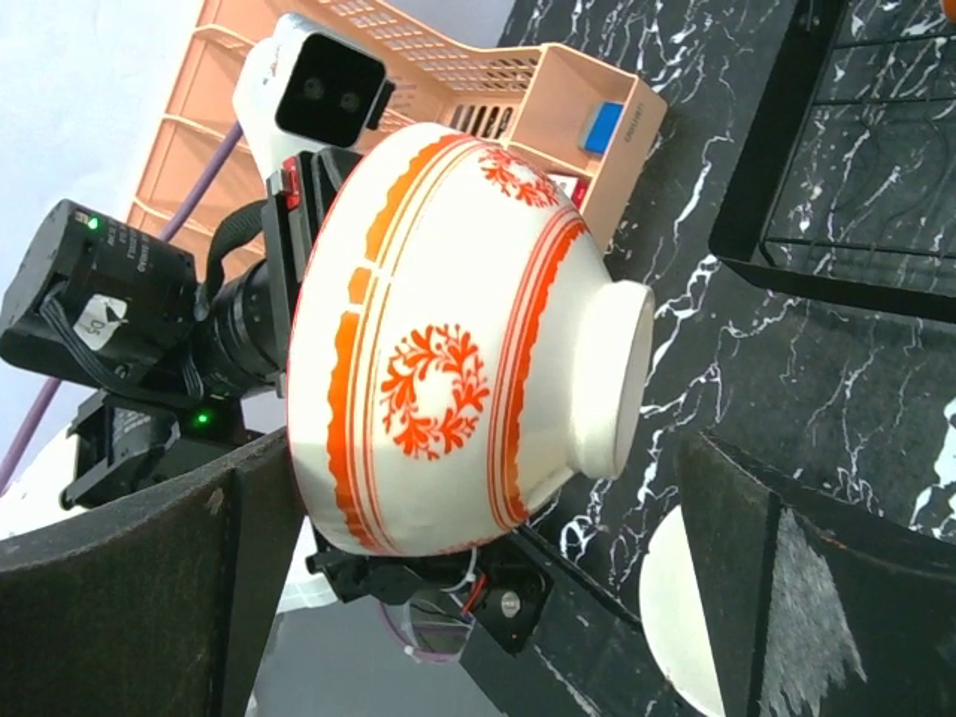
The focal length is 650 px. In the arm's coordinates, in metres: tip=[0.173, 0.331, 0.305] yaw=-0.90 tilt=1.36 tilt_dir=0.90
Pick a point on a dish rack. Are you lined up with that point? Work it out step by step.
Dish rack: at (944, 187)
Spot straight below the gripper: (906, 539)
Gap right in the picture ~ 0.062 m
Gap up in the picture ~ 0.186 m
Picture right, in the arm's axes = (cos(yaw), sin(yaw)) = (cos(-0.90), sin(-0.90)) = (0.622, -0.783)
Picture up, in the arm's axes = (-sin(yaw), cos(yaw)) = (0.783, 0.622)
Move = gap right * picture right + gap up * picture up = 0.062 * (0.622, -0.783) + 0.186 * (0.783, 0.622) = (0.184, 0.067) m
Goal = tip + move = (0.173, 0.331) + (0.184, 0.067) = (0.357, 0.398) m
Distance to move = sqrt(0.184**2 + 0.067**2) = 0.196 m
Lined up (within 0.02 m)? 0.196 >= 0.02, so no
